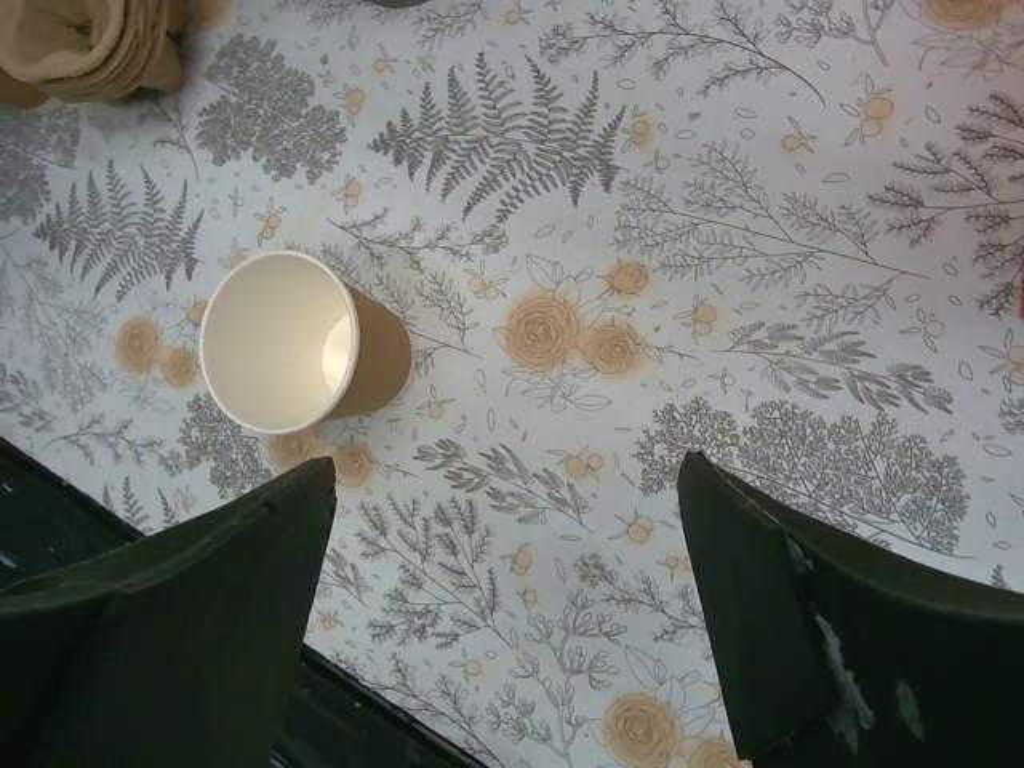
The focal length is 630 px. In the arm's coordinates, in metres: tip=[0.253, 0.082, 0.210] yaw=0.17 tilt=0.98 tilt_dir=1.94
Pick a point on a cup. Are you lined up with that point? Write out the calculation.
Cup: at (300, 351)
Where the gripper would land if it went straight down: (616, 454)
Gap right in the picture ≈ -0.179 m
Gap up in the picture ≈ 0.059 m
Picture right, in the arm's axes = (cos(yaw), sin(yaw)) = (cos(0.17), sin(0.17)) = (0.986, 0.169)
Picture up, in the arm's axes = (-sin(yaw), cos(yaw)) = (-0.169, 0.986)
Move = gap right × picture right + gap up × picture up = -0.179 × (0.986, 0.169) + 0.059 × (-0.169, 0.986) = (-0.186, 0.028) m
Goal = tip + move = (0.253, 0.082) + (-0.186, 0.028) = (0.067, 0.110) m
Length of the move = √((-0.186)² + 0.028²) = 0.188 m
Lined up (within 0.02 m)? 0.188 ≥ 0.02, so no
